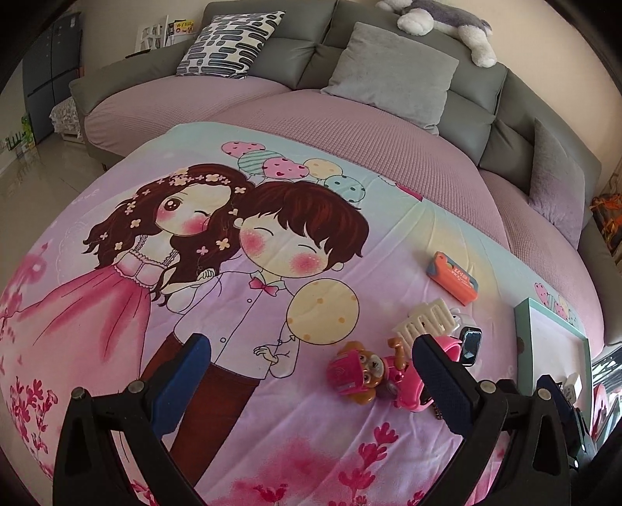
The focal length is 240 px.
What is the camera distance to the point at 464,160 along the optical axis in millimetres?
588

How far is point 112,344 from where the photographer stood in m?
0.14

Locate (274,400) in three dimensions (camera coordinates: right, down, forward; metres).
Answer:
(-0.025, 0.095, 0.153)

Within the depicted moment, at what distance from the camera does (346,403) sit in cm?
16.0

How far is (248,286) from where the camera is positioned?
20.3 centimetres

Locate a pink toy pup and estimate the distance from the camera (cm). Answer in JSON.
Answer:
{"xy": [361, 373], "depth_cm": 14.4}

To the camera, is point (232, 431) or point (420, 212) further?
point (420, 212)

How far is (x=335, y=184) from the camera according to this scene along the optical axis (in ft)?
1.00

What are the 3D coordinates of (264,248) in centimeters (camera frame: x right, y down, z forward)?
(-4.4, -1.9, 22.4)

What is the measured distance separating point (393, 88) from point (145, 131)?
0.75m

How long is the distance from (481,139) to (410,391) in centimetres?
97.5

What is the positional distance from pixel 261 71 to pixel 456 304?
1036 mm

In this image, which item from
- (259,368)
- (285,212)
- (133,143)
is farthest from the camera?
(133,143)

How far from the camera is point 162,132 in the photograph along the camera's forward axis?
18.24 inches

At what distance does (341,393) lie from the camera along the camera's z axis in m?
0.15

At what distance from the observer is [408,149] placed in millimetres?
458

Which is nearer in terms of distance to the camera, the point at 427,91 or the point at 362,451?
the point at 362,451

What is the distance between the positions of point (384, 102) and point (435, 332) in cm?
71.1
